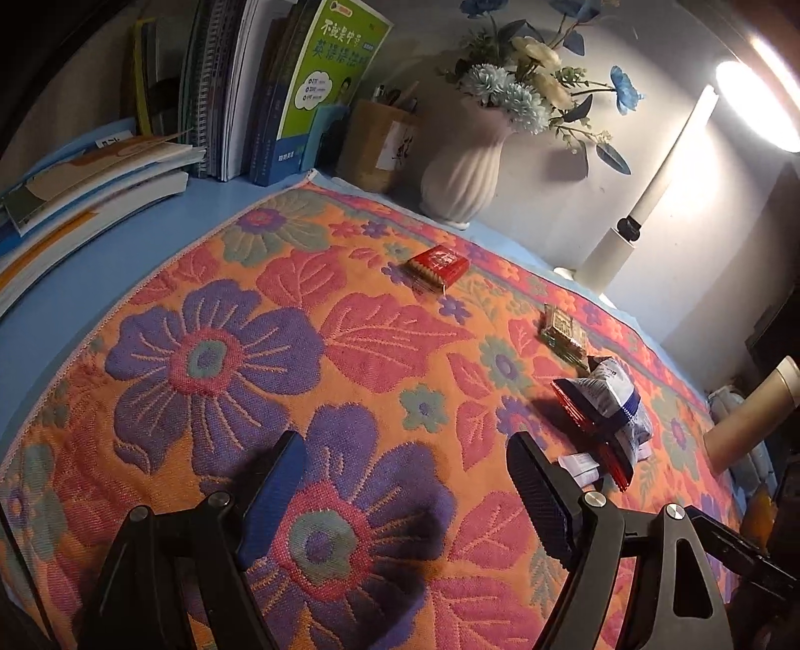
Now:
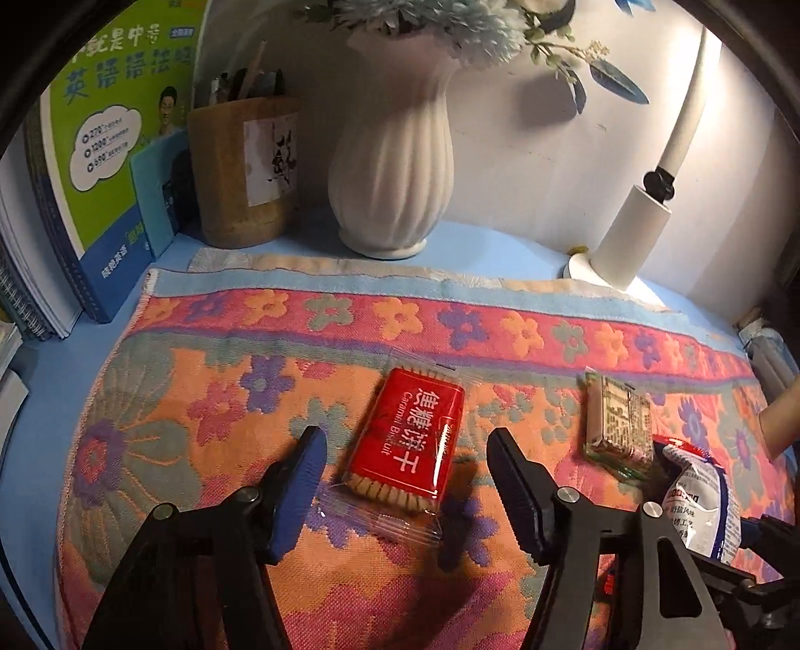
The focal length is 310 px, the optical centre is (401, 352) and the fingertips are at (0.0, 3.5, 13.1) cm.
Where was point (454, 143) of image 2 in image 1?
[499, 172]
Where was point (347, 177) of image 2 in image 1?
[438, 171]
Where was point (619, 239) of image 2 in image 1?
[595, 260]
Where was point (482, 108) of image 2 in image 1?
[525, 161]
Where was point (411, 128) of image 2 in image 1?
[478, 157]
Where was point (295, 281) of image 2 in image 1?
[395, 207]
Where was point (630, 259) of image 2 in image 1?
[601, 276]
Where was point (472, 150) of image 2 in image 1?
[513, 185]
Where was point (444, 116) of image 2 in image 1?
[498, 155]
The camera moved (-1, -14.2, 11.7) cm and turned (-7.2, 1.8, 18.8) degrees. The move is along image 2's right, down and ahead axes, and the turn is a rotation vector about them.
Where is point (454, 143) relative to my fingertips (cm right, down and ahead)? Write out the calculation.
In image 1: (499, 172)
Lens distortion: too large to triangulate
Estimated depth ≈ 23.0 cm
Right of the camera ≈ 4.7 cm
Down from the camera ≈ -19.0 cm
Offset = (right, down, depth) − fingertips = (4.7, -19.0, 23.0) − (0.0, 3.5, 13.1) = (4.7, -22.5, 9.9) cm
If I closed now, would that point be between the fingertips? no
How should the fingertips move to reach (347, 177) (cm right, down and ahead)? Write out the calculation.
In image 1: (438, 171)
Lens distortion: too large to triangulate
Estimated depth ≈ 17.9 cm
Right of the camera ≈ -3.6 cm
Down from the camera ≈ -11.6 cm
Offset = (right, down, depth) − fingertips = (-3.6, -11.6, 17.9) − (0.0, 3.5, 13.1) = (-3.6, -15.1, 4.8) cm
If I closed now, would that point be between the fingertips? no
